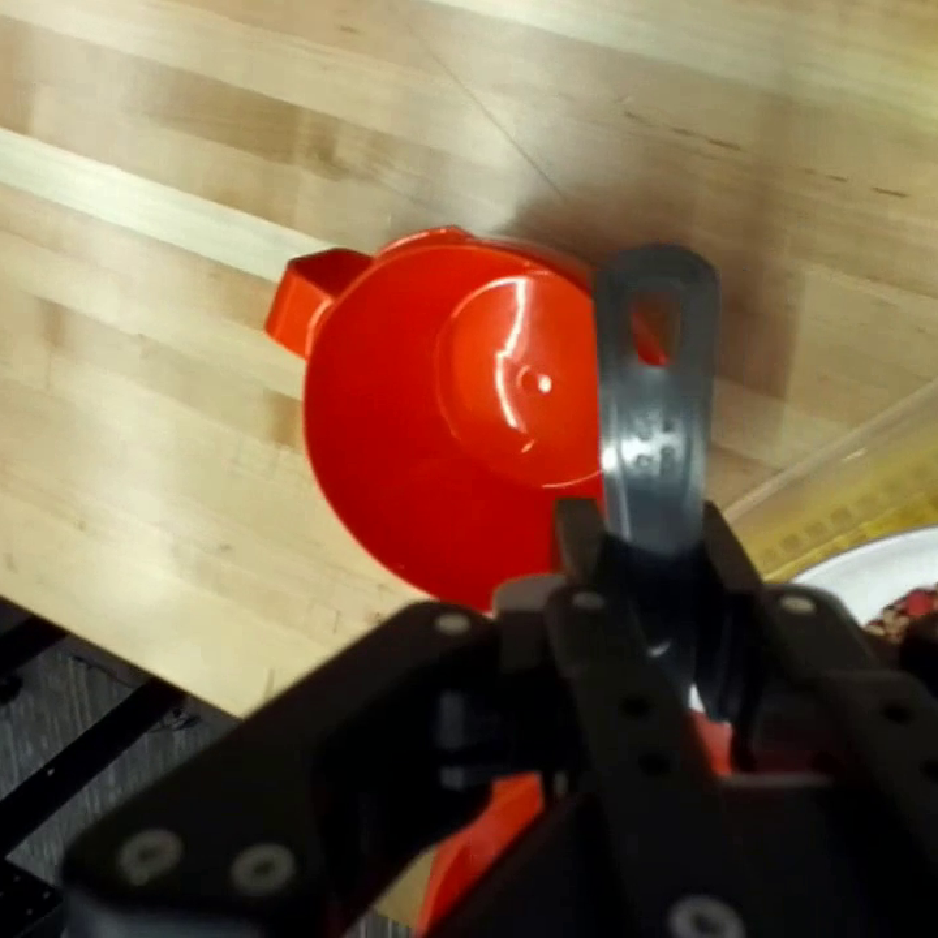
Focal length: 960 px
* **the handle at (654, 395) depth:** 14.6 centimetres
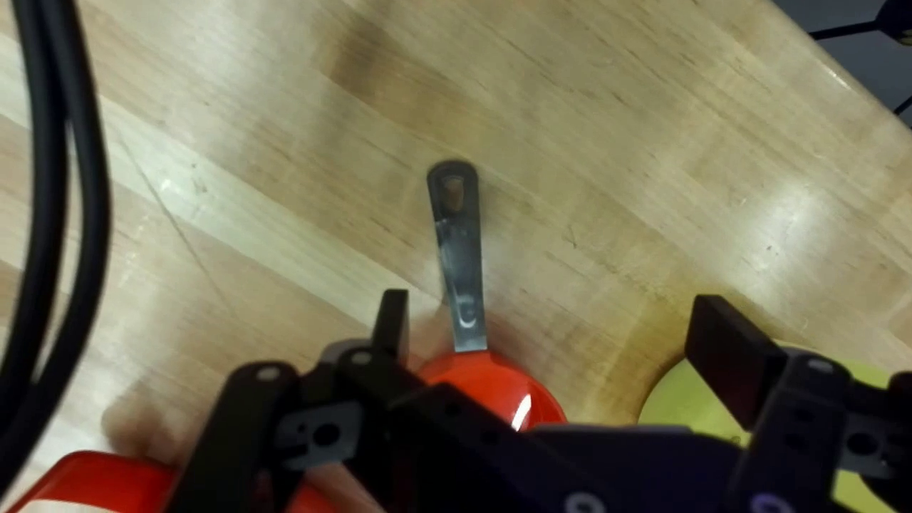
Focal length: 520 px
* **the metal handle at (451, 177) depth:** 21.2 centimetres
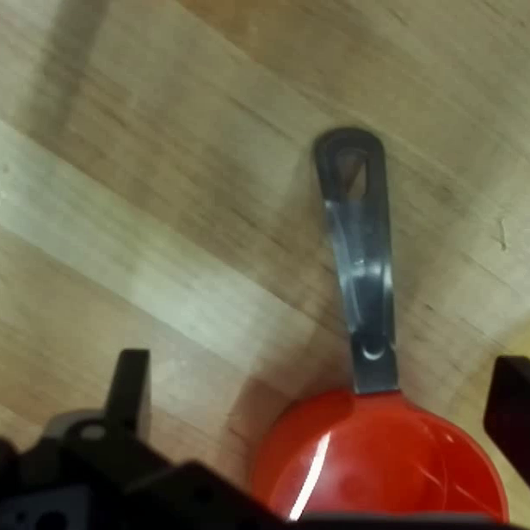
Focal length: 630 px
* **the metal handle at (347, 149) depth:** 18.2 centimetres
